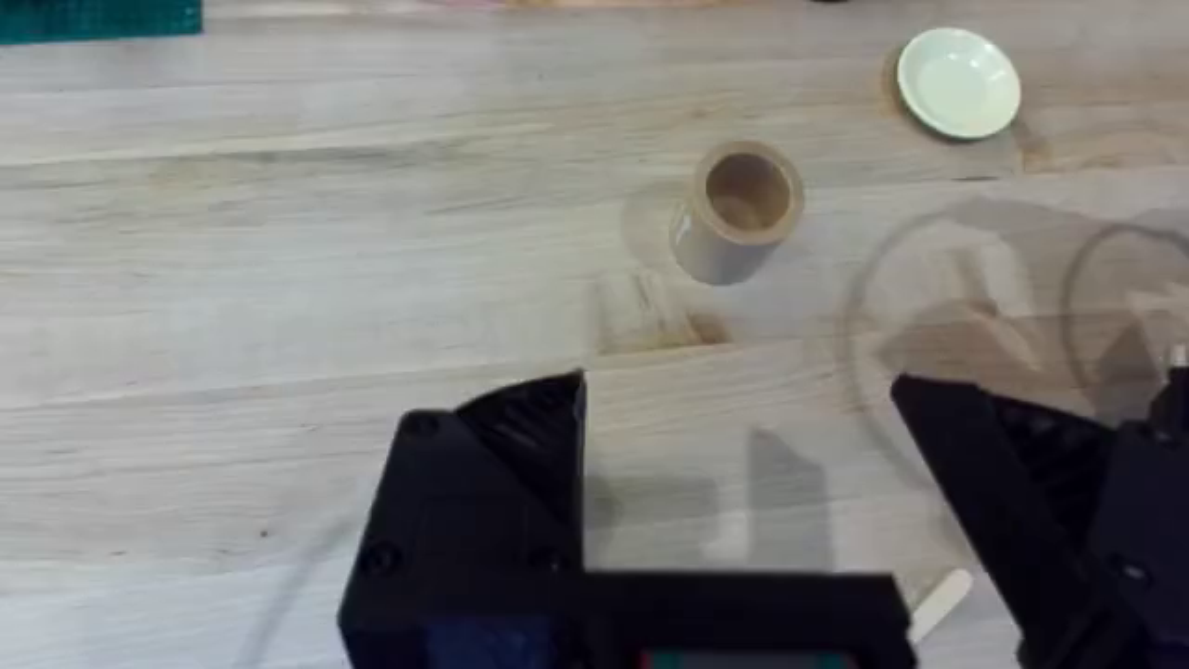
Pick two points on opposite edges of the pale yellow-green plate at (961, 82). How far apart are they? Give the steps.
Actual span ≈ 8.1 cm
Edges: (896, 84), (1019, 84)
Apparent span = 1019 − 896 = 123 px
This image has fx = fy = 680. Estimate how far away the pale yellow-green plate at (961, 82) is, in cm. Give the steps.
Distance = focal length × actual span ÷ apparent span = 680 × 8.1 ÷ 123 = 44.8 cm
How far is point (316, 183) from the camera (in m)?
0.385
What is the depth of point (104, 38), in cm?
39.7
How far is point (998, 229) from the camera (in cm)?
41.2
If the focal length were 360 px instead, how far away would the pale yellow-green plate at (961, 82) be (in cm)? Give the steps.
Distance = focal length × actual span ÷ apparent span = 360 × 8.1 ÷ 123 = 23.7 cm
